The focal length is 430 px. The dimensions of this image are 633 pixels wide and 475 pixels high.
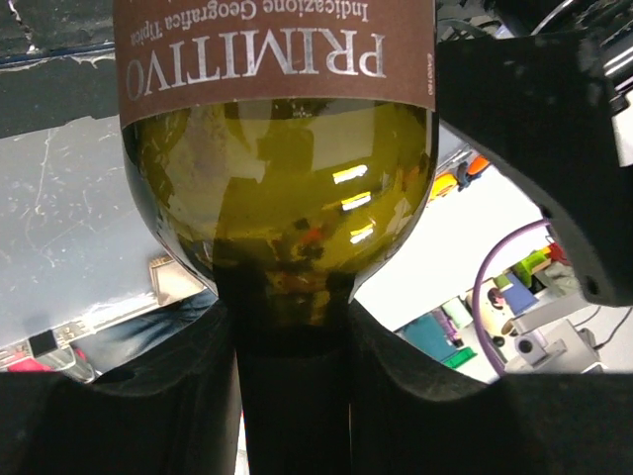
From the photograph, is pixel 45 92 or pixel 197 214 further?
pixel 45 92

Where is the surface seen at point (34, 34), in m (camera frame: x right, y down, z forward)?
(-0.152, -0.109, 0.221)

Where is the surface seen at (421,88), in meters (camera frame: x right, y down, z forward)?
(0.020, -0.028, 0.082)

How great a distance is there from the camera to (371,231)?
0.084m

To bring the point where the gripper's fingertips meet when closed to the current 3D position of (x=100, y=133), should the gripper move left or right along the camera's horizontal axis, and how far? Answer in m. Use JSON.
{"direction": "left", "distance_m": 0.148}

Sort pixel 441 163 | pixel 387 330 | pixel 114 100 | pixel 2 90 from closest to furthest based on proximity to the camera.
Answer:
1. pixel 387 330
2. pixel 2 90
3. pixel 114 100
4. pixel 441 163

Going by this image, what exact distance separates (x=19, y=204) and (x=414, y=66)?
1.152 feet

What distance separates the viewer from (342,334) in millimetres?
104

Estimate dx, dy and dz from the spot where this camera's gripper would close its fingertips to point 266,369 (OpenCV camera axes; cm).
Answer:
(-0.2, 1.1, -5.2)

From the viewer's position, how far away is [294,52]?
6.9 centimetres

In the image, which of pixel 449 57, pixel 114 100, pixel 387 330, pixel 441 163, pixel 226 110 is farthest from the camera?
pixel 441 163

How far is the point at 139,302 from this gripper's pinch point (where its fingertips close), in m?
0.559

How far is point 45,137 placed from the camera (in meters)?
0.281

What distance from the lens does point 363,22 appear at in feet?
0.233

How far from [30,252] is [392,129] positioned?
42.1 cm

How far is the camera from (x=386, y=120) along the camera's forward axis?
3.04 inches

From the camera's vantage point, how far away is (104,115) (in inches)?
11.44

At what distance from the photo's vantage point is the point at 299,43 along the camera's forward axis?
0.069 m

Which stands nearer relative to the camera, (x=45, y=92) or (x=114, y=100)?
(x=45, y=92)

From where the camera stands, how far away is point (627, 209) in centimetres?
14.9

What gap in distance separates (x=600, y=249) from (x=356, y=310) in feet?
0.311

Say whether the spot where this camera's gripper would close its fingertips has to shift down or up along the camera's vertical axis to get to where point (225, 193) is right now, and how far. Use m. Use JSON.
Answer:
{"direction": "up", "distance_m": 0.027}

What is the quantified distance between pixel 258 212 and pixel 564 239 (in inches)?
5.28

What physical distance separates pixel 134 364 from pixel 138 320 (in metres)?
0.864

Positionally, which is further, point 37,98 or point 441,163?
point 441,163

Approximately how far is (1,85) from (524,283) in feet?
10.175

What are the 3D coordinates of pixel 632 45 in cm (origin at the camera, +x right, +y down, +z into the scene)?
(23.4, -14.2, 32.4)
